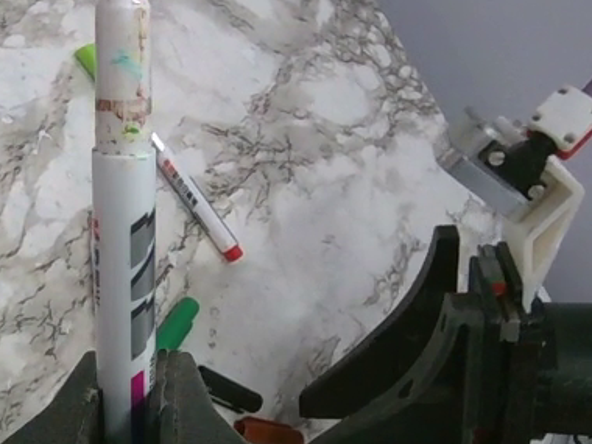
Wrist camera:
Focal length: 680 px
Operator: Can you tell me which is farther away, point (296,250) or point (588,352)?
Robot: Point (296,250).
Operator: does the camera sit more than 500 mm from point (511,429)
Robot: No.
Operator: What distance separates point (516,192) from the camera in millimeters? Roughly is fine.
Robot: Approx. 276 mm.
